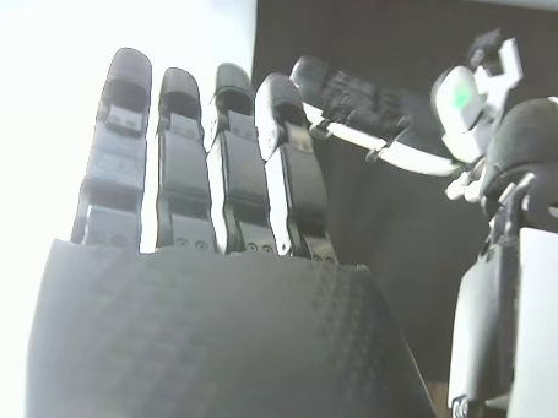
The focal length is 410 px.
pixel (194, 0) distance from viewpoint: 0.489 m.
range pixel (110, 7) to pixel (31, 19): 0.080 m.
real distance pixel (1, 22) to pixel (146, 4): 0.147 m.
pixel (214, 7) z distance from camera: 0.515 m.
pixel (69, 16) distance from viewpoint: 0.378 m.
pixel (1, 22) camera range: 0.332 m.
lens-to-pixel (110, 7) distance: 0.410 m.
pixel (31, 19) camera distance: 0.350 m.
